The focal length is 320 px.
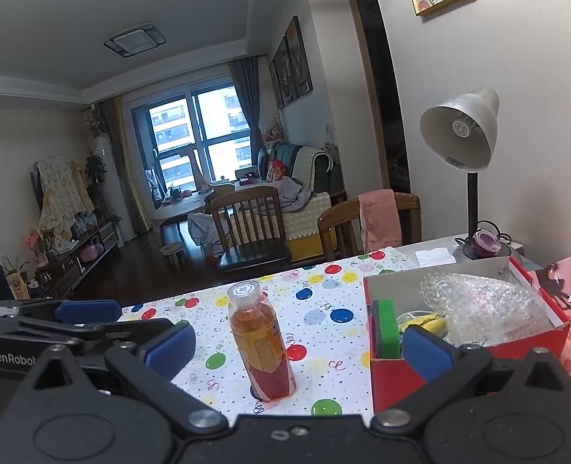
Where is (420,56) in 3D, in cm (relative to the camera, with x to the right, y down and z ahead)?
(46.5, -63.0, 93.9)

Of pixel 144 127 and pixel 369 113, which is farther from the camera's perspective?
pixel 144 127

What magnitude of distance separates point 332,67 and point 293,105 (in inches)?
57.96

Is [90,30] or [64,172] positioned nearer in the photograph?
[90,30]

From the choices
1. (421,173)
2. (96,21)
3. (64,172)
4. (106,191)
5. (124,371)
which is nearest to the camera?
(124,371)

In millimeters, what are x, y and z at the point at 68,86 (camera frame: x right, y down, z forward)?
(-3117, -2115, 3446)

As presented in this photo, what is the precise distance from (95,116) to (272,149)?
298.4 cm

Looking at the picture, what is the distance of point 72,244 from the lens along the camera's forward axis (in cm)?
328.2

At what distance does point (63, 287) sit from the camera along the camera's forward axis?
271.0 cm

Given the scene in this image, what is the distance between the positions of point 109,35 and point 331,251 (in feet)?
10.719

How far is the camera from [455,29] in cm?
70.9

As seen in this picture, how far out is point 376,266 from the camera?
2.567 ft

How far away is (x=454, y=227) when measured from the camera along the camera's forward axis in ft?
3.408

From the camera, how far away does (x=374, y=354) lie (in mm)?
360

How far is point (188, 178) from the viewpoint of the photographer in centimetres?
507.5

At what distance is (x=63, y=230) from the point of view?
3.230 metres

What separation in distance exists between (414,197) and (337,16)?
1586mm

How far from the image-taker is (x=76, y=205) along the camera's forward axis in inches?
143.48

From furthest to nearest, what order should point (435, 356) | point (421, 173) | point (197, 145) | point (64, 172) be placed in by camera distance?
point (197, 145) → point (64, 172) → point (421, 173) → point (435, 356)

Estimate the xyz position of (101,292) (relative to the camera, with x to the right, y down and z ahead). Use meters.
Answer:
(-1.969, 0.609, 2.971)

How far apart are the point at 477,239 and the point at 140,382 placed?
71.9 cm

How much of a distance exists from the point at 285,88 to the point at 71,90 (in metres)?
3.127

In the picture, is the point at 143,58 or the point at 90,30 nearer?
the point at 90,30
